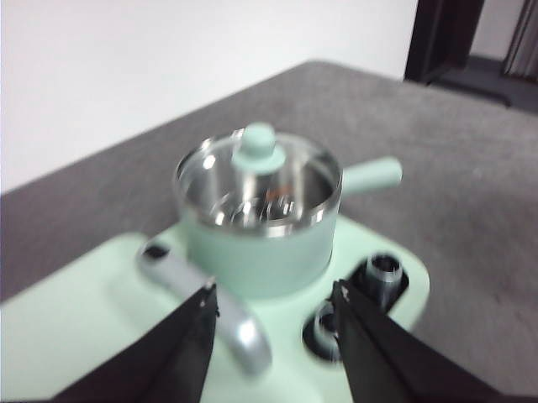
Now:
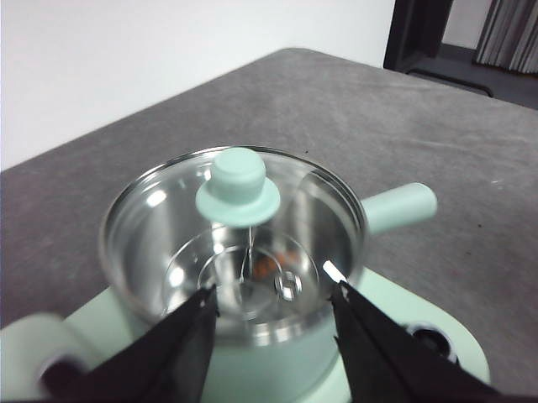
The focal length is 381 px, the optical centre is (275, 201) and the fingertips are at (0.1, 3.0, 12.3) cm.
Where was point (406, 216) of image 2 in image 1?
[377, 180]
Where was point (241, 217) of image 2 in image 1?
[260, 166]
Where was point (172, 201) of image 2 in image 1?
[217, 165]
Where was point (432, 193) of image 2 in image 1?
[399, 167]
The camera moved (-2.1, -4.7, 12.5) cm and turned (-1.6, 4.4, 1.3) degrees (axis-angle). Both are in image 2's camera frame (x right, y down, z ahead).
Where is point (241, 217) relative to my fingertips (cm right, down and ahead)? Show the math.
Same point in image 1: (260, 166)
Lens distortion: small
With the camera's turn undone = (260, 166) rotated by (1.6, -4.4, -1.3) degrees = (230, 156)
Disparity in y = 156 - 217 = -61 px
Pixels from centre = 156 - 201 = -45 px
Depth = (focal length × move down - pixels from centre × move ahead) / disparity = (381 × (-4.7) - (-45) × 12.5) / (-61) = (-1790.7 - (-562.5)) / (-61) = -1228.2 / (-61) = 20.1 cm
Right of the camera = (x - centre x) × depth / focal length = (241 - 275) × 20.1 / 381 = -1.8 cm
Down from the camera = (y - centre y) × depth / focal length = (217 - 201) × 20.1 / 381 = 0.8 cm
From the fingertips = (right, down, depth) - fingertips = (-1.8, 0.8, 20.1) - (0.1, 3.0, 12.3) = (-1.9, -2.2, 7.8) cm
If I closed now, would that point be between the fingertips? no
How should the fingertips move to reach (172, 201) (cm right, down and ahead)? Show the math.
Same point in image 1: (217, 165)
Lens distortion: small
With the camera's turn undone = (217, 165) rotated by (1.6, -4.4, -1.3) degrees = (185, 155)
Disparity in y = 155 - 201 = -46 px
Pixels from centre = 155 - 201 = -46 px
Depth = (focal length × move down - pixels from centre × move ahead) / disparity = (381 × (-4.7) - (-46) × 12.5) / (-46) = (-1790.7 - (-575)) / (-46) = -1215.7 / (-46) = 26.4 cm
Right of the camera = (x - centre x) × depth / focal length = (172 - 275) × 26.4 / 381 = -7.1 cm
Down from the camera = (y - centre y) × depth / focal length = (201 - 201) × 26.4 / 381 = 0.0 cm
From the fingertips = (right, down, depth) - fingertips = (-7.1, 0.0, 26.4) - (0.1, 3.0, 12.3) = (-7.2, -3.0, 14.1) cm
If I closed now, would that point be between the fingertips? no
